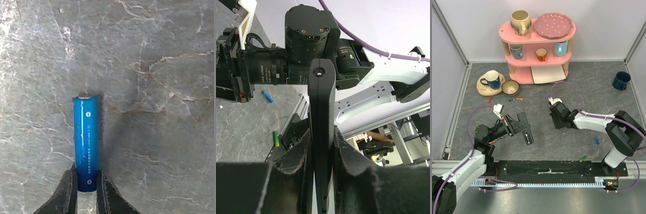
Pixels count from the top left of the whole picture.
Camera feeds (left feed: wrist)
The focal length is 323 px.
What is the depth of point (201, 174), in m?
0.149
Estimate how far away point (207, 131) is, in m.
0.142
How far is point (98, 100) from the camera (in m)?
0.141
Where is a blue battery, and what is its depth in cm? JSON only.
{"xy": [86, 139], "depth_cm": 14.1}
